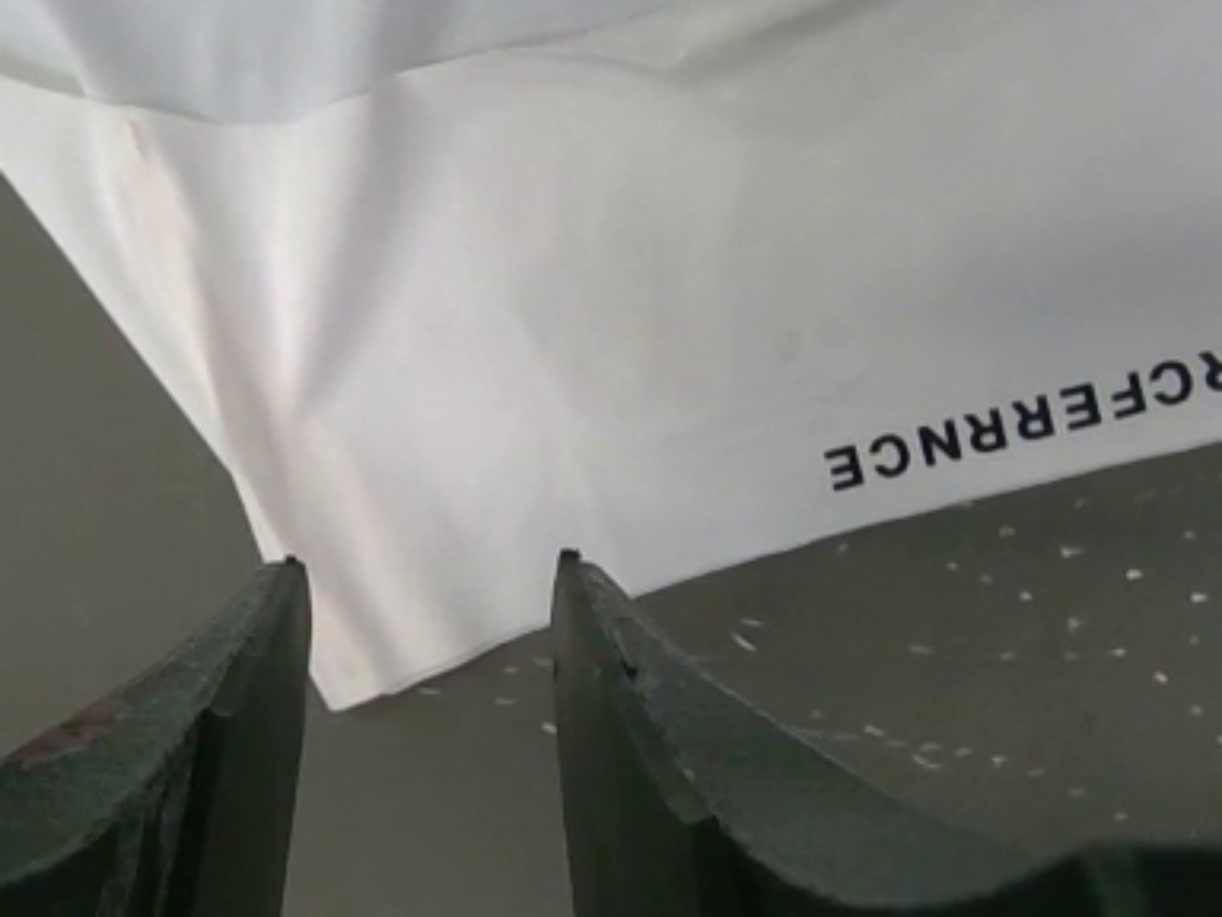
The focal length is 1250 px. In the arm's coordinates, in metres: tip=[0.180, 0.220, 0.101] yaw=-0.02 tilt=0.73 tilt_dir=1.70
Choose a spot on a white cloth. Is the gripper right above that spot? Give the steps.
White cloth: at (628, 103)
Going straight down, the gripper lands at: (500, 461)
Offset right in the picture ≈ 0.023 m
Offset up in the picture ≈ 0.065 m
Picture right, in the arm's axes = (cos(yaw), sin(yaw)) = (cos(-0.02), sin(-0.02)) = (1.000, -0.020)
Picture up, in the arm's axes = (-sin(yaw), cos(yaw)) = (0.020, 1.000)
Move = offset right * picture right + offset up * picture up = 0.023 * (1.000, -0.020) + 0.065 * (0.020, 1.000) = (0.024, 0.065) m
Goal = tip + move = (0.180, 0.220) + (0.024, 0.065) = (0.204, 0.285) m
Distance to move = sqrt(0.024^2 + 0.065^2) = 0.069 m
Lined up (within 0.02 m)? 0.069 >= 0.02, so no
